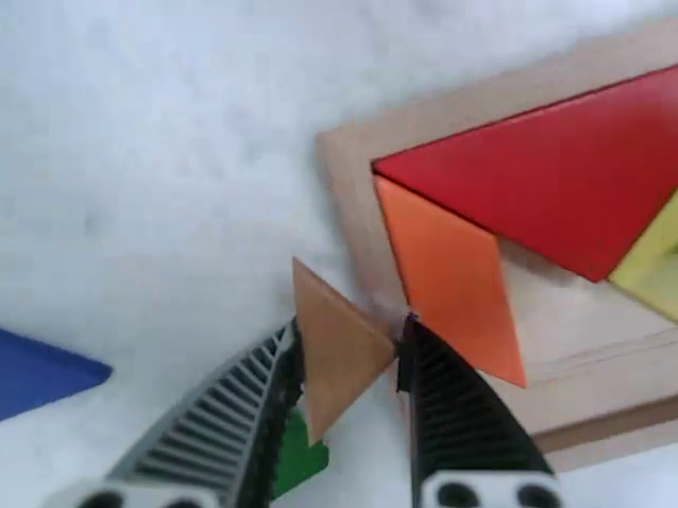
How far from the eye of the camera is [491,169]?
0.116 meters

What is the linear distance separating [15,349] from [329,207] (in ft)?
0.305

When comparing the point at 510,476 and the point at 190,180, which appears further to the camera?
the point at 190,180

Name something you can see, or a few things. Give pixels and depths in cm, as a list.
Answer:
- wooden tray (344, 180): 11.9 cm

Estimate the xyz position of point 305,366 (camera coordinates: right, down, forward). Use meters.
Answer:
(-0.008, 0.027, 0.115)

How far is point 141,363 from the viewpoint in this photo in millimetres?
141

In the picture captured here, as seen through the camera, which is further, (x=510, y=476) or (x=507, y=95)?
(x=507, y=95)

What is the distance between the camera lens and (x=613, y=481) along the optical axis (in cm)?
15.9

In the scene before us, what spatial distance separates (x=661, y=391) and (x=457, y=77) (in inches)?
4.47

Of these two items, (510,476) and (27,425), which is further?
(27,425)

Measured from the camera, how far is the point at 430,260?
0.410 feet

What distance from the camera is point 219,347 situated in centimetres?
14.0

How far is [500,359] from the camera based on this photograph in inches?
5.27

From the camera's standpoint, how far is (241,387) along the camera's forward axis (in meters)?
0.096

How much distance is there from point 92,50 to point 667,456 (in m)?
0.206

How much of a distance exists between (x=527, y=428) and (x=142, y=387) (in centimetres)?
11.9

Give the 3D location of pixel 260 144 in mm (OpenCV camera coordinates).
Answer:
(-20, -28, 120)

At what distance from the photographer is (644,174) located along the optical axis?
0.381 ft
